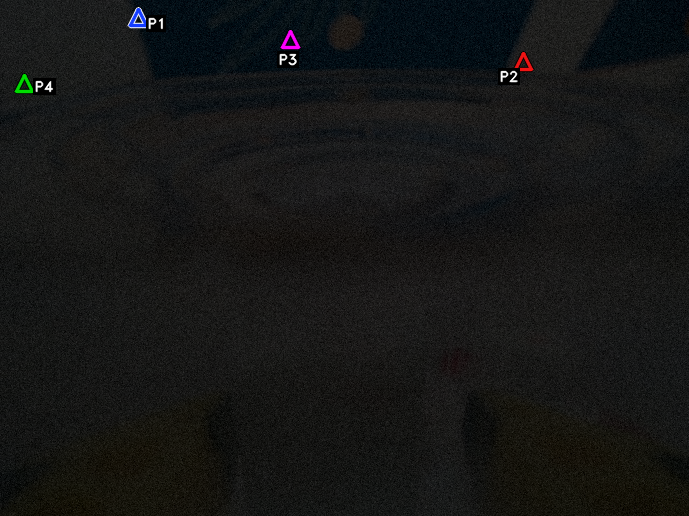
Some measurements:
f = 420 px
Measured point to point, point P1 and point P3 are 5.2 inches apart.
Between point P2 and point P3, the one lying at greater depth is point P2.
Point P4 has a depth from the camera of 13.9 inches.
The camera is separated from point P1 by 13.5 inches.
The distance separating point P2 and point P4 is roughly 21.3 inches.
